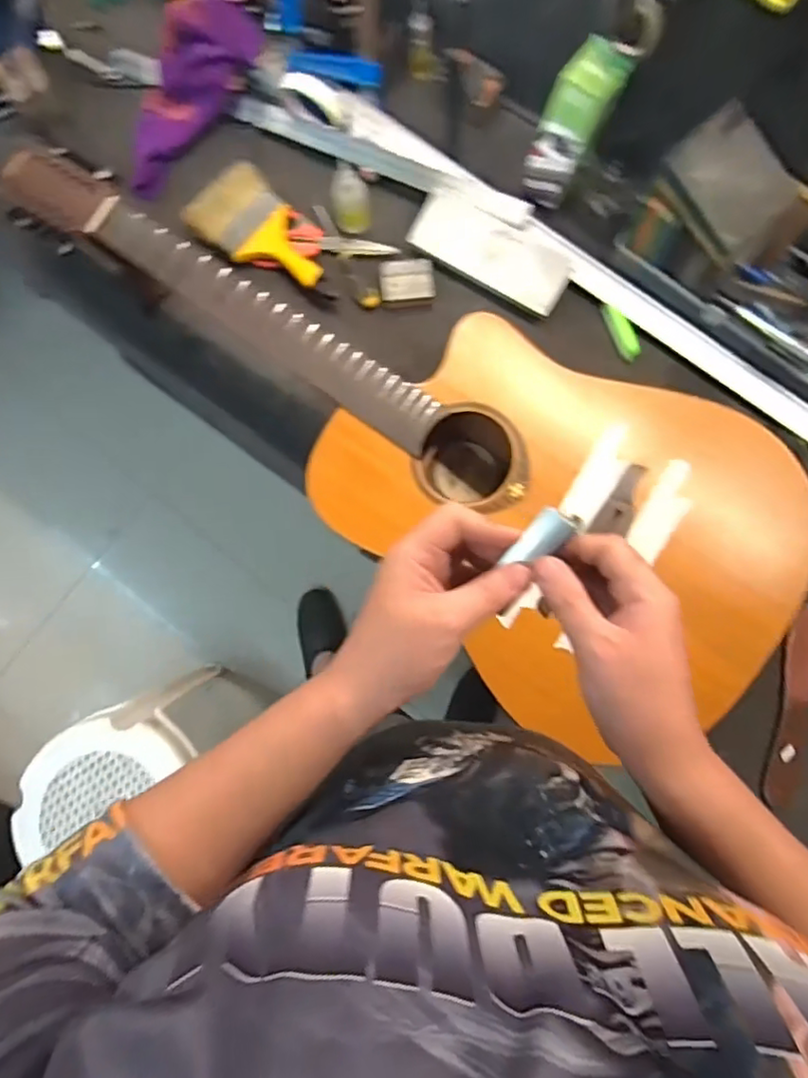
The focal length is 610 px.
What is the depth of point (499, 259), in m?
0.75
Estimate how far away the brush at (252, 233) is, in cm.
79.1
